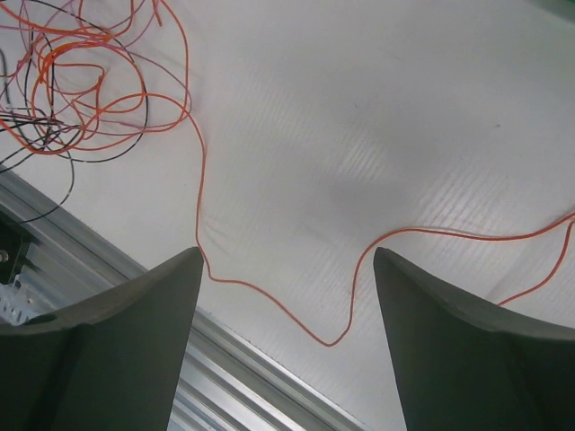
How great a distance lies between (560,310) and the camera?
0.248 m

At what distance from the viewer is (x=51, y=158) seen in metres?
0.353

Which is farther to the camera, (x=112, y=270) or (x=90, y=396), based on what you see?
(x=112, y=270)

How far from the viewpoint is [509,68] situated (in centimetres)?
24.0

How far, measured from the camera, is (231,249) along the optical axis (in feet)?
1.030

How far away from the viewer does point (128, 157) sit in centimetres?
32.9

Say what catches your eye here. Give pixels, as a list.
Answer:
- orange strand (328, 343)

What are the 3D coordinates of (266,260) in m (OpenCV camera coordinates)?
(-0.019, 0.038, 0.306)

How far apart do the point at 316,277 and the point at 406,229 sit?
0.084m

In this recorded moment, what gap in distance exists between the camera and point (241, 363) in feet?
1.080

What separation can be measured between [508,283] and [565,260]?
0.039 meters

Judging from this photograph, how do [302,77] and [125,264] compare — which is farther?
[125,264]

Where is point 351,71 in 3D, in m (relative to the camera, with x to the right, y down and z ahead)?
(0.048, -0.112, 0.267)

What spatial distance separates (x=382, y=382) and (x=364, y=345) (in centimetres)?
3.7

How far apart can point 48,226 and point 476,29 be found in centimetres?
43.2

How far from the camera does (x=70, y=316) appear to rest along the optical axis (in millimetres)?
75

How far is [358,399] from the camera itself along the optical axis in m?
0.305

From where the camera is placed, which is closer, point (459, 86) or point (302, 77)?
point (459, 86)
